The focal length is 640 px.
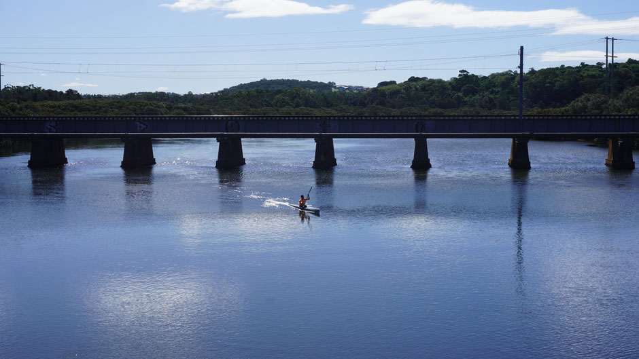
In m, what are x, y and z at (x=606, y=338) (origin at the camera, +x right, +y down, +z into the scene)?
(10.85, 6.01, 24.34)

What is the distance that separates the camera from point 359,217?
48.2 m

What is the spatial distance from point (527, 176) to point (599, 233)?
31.0m

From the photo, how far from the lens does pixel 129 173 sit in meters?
78.4

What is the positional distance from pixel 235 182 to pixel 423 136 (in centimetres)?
2417

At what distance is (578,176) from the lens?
7231cm

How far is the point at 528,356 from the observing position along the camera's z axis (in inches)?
906

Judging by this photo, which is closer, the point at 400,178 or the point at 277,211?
the point at 277,211

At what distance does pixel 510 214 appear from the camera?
48.8 metres

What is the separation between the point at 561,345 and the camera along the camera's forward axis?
2384 centimetres

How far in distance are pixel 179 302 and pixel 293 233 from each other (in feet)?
48.9

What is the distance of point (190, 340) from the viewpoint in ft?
80.9

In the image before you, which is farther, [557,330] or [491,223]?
[491,223]

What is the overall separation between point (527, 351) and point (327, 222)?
24458 mm

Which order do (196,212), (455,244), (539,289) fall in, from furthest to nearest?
(196,212) → (455,244) → (539,289)

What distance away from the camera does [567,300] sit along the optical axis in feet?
93.9

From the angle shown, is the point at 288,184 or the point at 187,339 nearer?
the point at 187,339

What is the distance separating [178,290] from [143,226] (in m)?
16.2

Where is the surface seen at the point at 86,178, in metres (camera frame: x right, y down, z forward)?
(-26.25, -0.08, 72.62)

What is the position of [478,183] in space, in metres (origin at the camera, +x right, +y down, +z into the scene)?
(16.58, 0.42, 67.00)

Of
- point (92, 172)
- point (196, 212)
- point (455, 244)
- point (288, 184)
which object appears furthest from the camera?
point (92, 172)

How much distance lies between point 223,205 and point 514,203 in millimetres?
24388

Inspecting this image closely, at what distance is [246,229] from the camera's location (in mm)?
43969
